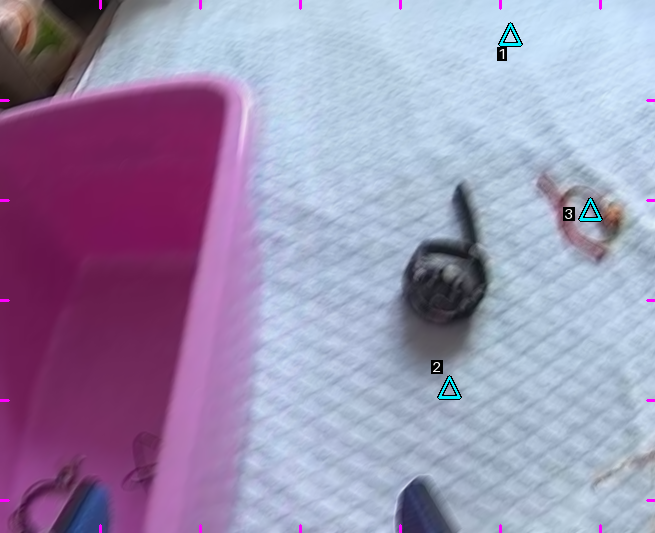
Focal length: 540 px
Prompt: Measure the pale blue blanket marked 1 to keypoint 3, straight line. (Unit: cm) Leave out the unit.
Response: 28.7

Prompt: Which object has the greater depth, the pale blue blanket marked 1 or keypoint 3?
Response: pale blue blanket marked 1

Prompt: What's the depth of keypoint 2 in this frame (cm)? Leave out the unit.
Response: 39.8

